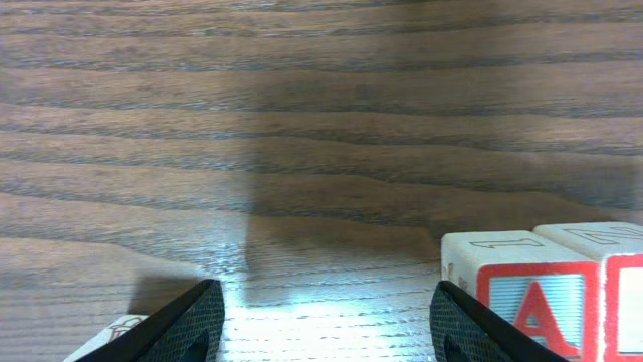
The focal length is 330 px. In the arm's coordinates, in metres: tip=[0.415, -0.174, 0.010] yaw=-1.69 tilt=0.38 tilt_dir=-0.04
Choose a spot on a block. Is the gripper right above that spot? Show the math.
Block: at (529, 278)
Where the gripper would land: (322, 274)
Gap right in the image ≈ 0.052 m
Gap up in the image ≈ 0.012 m
Image right, in the arm's axes = (cos(yaw), sin(yaw)) = (cos(-1.69), sin(-1.69)) = (-0.119, -0.993)
Image up, in the arm's axes = (-sin(yaw), cos(yaw)) = (0.993, -0.119)
Move = gap right × image right + gap up × image up = 0.052 × (-0.119, -0.993) + 0.012 × (0.993, -0.119) = (0.006, -0.053) m
Target = tip + move = (0.415, -0.174) + (0.006, -0.053) = (0.421, -0.227) m
Distance to move = √(0.006² + (-0.053)²) = 0.053 m
Lined up (within 0.02 m)? 0.053 ≥ 0.02, so no
